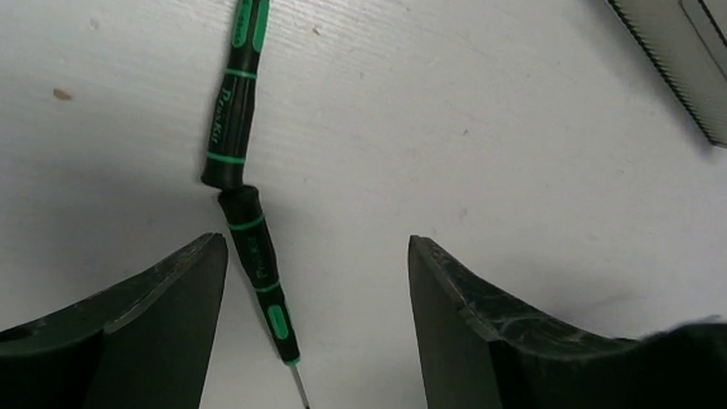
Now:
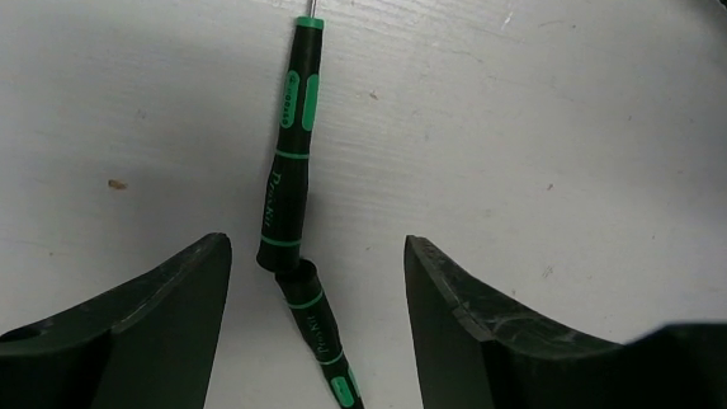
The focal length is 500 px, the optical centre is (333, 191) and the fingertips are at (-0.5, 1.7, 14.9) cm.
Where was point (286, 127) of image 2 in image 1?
[237, 47]
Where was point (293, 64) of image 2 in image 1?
out of view
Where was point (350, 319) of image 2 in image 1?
[286, 249]
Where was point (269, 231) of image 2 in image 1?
[216, 147]
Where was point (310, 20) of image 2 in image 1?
out of view
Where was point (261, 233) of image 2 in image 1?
[208, 150]
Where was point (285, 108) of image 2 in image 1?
[237, 28]
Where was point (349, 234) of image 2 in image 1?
[288, 162]
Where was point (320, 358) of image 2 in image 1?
[256, 284]
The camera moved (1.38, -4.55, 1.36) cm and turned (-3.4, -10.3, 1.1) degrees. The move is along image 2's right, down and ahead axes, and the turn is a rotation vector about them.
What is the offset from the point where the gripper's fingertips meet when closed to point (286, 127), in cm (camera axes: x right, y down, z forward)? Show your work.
Match in image 1: (237, 47)
Lens distortion: small
Corrected for the turn = (237, 47) rotated by (3.4, 10.3, -1.1) degrees = (324, 18)
Shift in y = 18 - 127 = -109 px
Pixels from centre = 18 - 191 = -173 px
Depth = (focal length * move down - pixels from centre * move ahead) / shift = (500 * (-4.55) - (-173) * 1.36) / (-109) = (-2275 - (-235.28)) / (-109) = -2039.72 / (-109) = 18.7 cm
Right of the camera = (x - centre x) * depth / focal length = (286 - 333) * 18.7 / 500 = -1.8 cm
Down from the camera = (y - centre y) * depth / focal length = (127 - 191) * 18.7 / 500 = -2.4 cm
From the fingertips = (right, down, depth) - fingertips = (-1.8, -2.4, 18.7) - (-0.5, 1.7, 14.9) = (-1.3, -4.1, 3.8) cm
Would closing now pinch that exact spot? no
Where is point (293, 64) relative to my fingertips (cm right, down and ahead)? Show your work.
Match in image 1: out of view, so can't triangulate
Depth: about 18.1 cm
Right of the camera = (x - centre x) * depth / focal length = (293 - 333) * 18.1 / 500 = -1.4 cm
Down from the camera = (y - centre y) * depth / focal length = (64 - 191) * 18.1 / 500 = -4.6 cm
From the fingertips = (right, down, depth) - fingertips = (-1.4, -4.6, 18.1) - (-0.5, 1.7, 14.9) = (-0.9, -6.3, 3.2) cm
Would closing now pinch that exact spot? no
